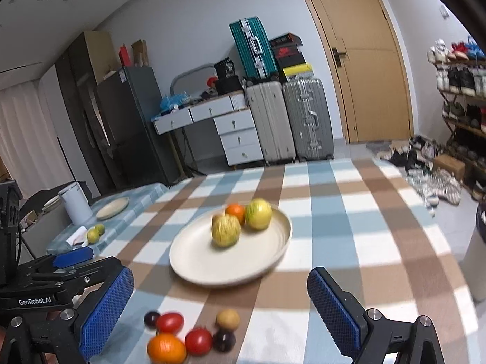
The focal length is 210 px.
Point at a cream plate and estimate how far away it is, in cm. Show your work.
Position in the image: (203, 264)
Endpoints: (169, 251), (288, 244)
Size in the image = √((288 − 169)² + (251 − 244)²) = 119 px
Physical size ≈ 20.6 cm
Depth = focal length × physical size / size in the image = 210 × 20.6 / 119 = 36.4 cm
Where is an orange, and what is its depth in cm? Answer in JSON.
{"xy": [165, 349], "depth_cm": 18.7}
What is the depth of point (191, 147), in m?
2.862
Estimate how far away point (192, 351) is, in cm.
19.9
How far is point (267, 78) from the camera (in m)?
1.692
